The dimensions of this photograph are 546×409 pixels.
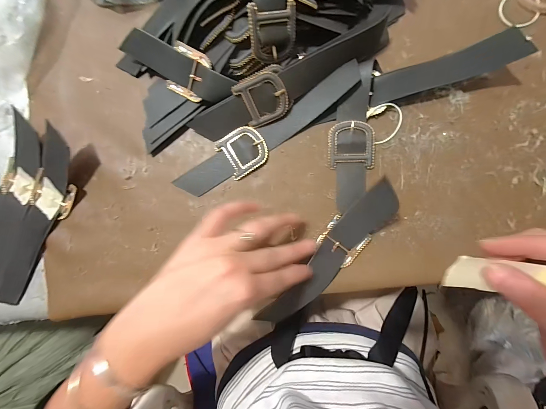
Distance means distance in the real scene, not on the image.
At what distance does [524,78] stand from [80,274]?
0.53 meters

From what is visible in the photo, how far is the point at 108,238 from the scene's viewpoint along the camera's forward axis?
28.6cm

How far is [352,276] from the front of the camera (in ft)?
0.87

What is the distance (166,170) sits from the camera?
0.930ft

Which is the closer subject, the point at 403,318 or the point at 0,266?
the point at 0,266

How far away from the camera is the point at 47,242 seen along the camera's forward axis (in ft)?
0.94

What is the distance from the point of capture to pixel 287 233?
269 millimetres

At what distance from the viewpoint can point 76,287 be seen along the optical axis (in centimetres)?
28.7

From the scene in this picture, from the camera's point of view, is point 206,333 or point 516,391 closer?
point 206,333

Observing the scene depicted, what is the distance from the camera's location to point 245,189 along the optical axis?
0.28 meters

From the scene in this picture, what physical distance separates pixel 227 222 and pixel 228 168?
9.5 centimetres

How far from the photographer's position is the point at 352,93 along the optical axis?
25.6cm

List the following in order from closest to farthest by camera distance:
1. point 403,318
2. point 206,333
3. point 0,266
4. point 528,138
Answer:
point 206,333 < point 528,138 < point 0,266 < point 403,318

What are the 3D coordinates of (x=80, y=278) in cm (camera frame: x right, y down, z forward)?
(-22.4, 8.6, 28.7)

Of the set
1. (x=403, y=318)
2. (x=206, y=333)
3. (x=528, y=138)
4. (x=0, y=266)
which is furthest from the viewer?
(x=403, y=318)

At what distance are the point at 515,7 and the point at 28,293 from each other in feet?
2.08

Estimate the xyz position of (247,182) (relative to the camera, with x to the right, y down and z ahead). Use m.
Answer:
(-0.028, -0.025, 0.277)

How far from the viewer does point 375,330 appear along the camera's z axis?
0.35 m

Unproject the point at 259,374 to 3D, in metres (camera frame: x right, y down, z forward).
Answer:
(-0.018, 0.229, 0.332)

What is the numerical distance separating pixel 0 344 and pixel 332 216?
34.35 inches

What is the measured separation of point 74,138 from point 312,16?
0.30 meters

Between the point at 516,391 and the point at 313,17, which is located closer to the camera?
the point at 313,17

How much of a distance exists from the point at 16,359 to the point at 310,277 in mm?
795
